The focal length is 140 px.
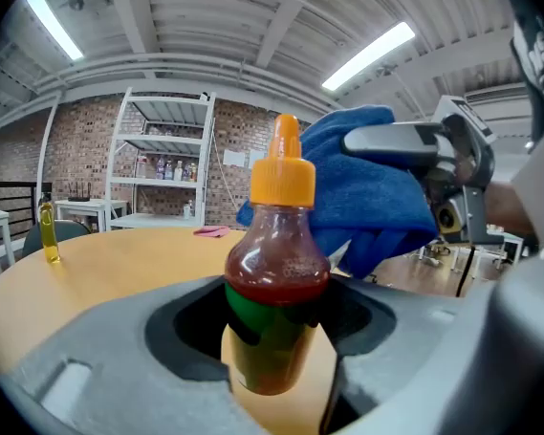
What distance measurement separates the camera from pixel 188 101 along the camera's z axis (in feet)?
3.46

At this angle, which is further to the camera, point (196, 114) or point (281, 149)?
point (196, 114)

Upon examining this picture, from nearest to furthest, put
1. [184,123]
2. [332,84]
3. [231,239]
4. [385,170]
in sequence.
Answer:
[385,170]
[231,239]
[332,84]
[184,123]

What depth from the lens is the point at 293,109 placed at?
6.851 feet

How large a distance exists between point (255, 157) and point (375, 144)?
212.8 centimetres

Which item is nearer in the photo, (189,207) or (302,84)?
(189,207)

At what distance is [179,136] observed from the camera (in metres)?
1.58

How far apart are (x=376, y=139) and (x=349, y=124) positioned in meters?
0.03

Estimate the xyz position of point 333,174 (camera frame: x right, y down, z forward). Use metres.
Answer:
(0.044, -0.031, 0.097)

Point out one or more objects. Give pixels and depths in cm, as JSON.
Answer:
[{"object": "sauce bottle", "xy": [275, 291], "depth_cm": 8.5}]

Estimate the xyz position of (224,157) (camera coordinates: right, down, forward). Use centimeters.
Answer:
(-67.0, -83.4, 185.0)

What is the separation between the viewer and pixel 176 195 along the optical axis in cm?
170.3

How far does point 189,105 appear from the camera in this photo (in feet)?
3.71

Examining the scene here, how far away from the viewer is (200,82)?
1497mm

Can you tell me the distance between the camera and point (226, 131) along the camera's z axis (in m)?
1.79

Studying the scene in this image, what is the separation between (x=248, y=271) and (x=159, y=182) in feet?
4.85

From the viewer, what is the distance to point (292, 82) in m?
1.47

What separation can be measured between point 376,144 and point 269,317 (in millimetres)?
140
